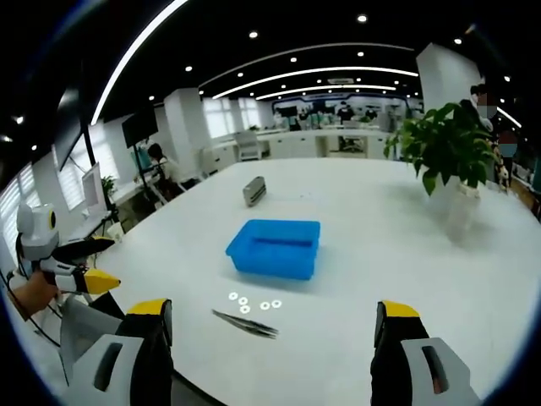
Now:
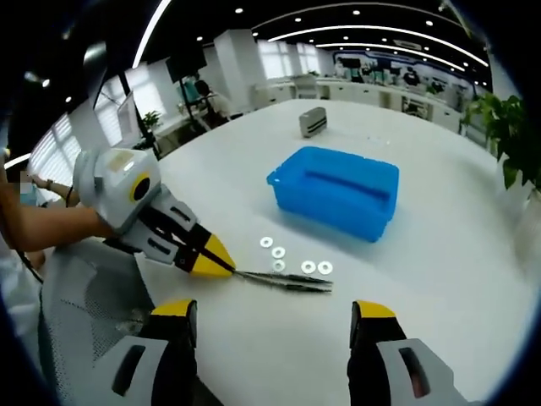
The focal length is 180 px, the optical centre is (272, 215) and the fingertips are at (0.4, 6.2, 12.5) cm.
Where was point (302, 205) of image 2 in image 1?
[253, 267]
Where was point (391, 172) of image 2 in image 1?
[315, 226]
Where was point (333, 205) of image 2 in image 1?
[274, 262]
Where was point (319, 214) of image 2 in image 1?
[266, 270]
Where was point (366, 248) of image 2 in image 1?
[303, 284]
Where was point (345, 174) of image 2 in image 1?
[282, 235]
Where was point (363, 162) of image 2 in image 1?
[294, 224]
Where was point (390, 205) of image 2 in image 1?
[312, 252]
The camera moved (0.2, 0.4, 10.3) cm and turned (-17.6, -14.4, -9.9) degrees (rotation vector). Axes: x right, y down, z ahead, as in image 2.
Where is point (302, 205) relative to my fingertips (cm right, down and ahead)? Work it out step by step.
Same point in image 1: (253, 267)
Lens distortion: small
Corrected for the turn = (253, 267) rotated by (17.6, 14.4, 9.9) degrees = (295, 210)
Shift in x = 295 − 302 = -7 px, too small to triangulate
Depth by eye ≈ 23.6 cm
Right of the camera = (x − centre x) × depth / focal length = (302 − 272) × 23.6 / 180 = 3.9 cm
Down from the camera = (y − centre y) × depth / focal length = (205 − 215) × 23.6 / 180 = -1.3 cm
From the fingertips = (right, down, depth) − fingertips = (3.9, -1.3, 23.6) − (0.4, 6.2, 12.5) = (3.5, -7.5, 11.1) cm
If I closed now, would that point be between the fingertips? no
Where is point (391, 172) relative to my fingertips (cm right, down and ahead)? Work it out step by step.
Same point in image 1: (315, 226)
Lens distortion: too large to triangulate
Depth by eye ≈ 22.0 cm
Right of the camera ≈ 17.8 cm
Down from the camera ≈ -6.6 cm
From the fingertips = (right, down, depth) − fingertips = (17.8, -6.6, 22.0) − (0.4, 6.2, 12.5) = (17.4, -12.8, 9.5) cm
If I closed now, would that point be between the fingertips? no
